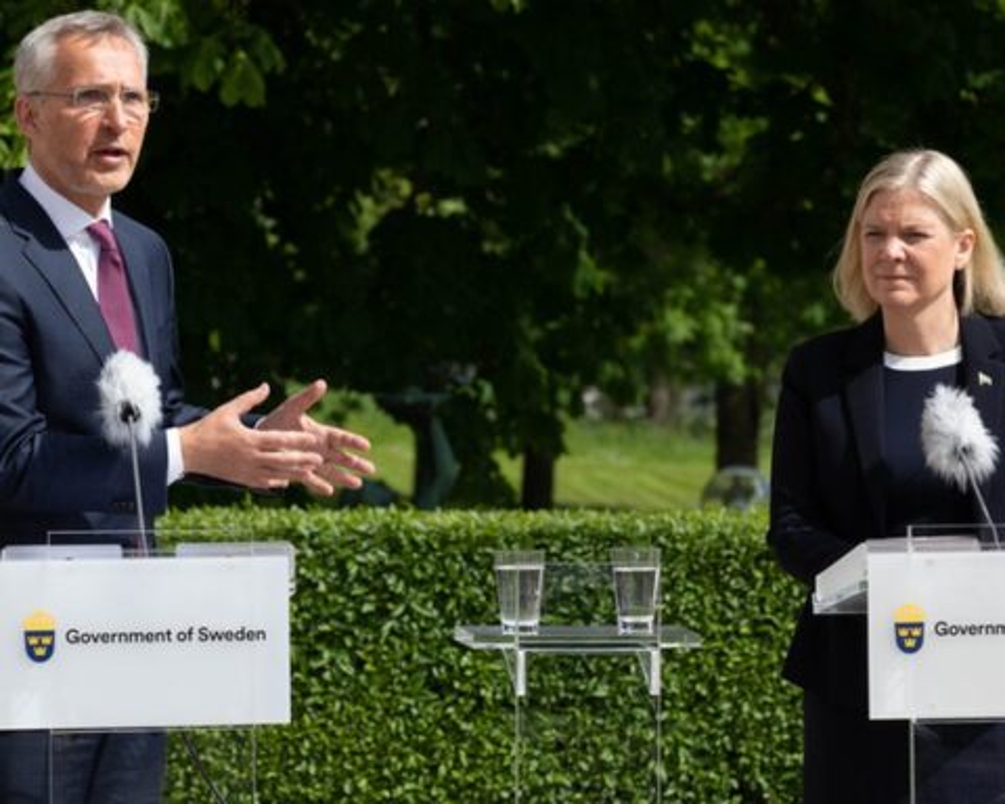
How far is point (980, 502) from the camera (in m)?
9.23
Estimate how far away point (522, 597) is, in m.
11.81
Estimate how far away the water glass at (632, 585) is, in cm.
1174.2
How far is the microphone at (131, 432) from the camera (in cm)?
853.9
